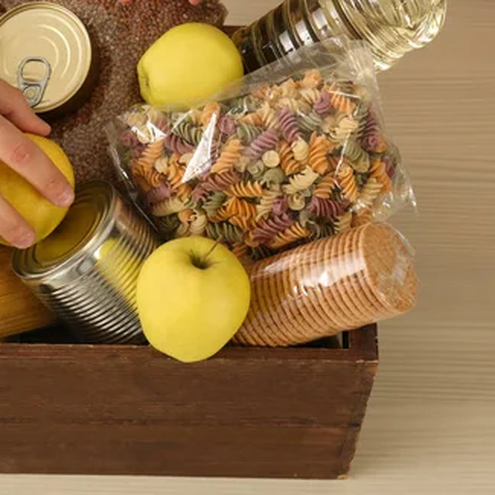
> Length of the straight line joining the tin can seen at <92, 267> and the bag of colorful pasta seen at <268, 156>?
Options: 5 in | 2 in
5 in
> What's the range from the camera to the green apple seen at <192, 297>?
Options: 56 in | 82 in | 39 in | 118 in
39 in
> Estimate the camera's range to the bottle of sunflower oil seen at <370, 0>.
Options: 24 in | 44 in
44 in
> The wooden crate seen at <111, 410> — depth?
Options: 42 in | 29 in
42 in
